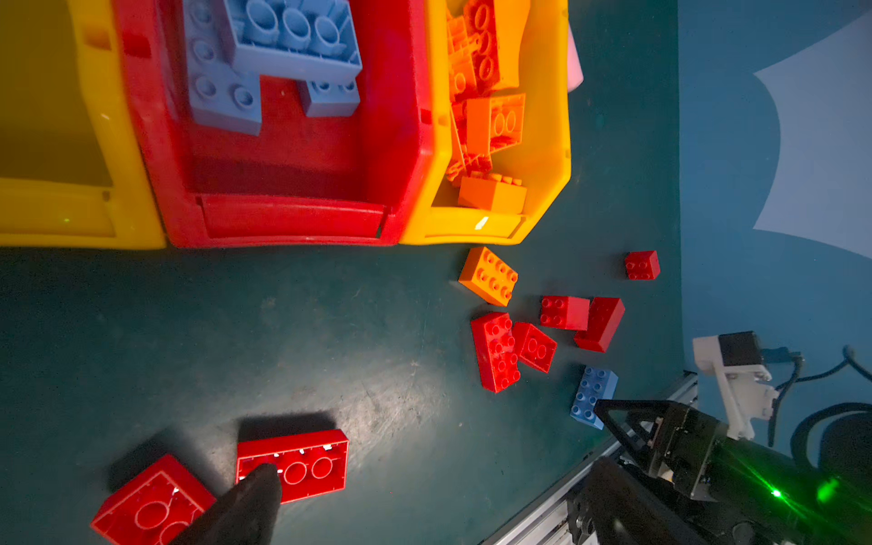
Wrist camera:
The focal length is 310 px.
A person stands in front of the camera, facing it. Which of their hands, right or left, is nearer to the blue brick @ (597, 384)?

left

A puck slides from the blue brick @ (597, 384) horizontally toward the right border of the image. Will it go over the image's central vertical line?

no

